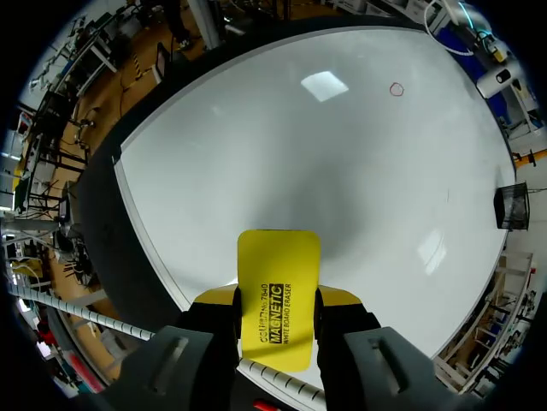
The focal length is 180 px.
From the lens, the surface at (249, 306) is about 8.9cm away.
From the lens, the yellow eraser near (278, 283) is about 9.1cm away.
From the lens, the surface at (338, 145) is about 16.5cm away.
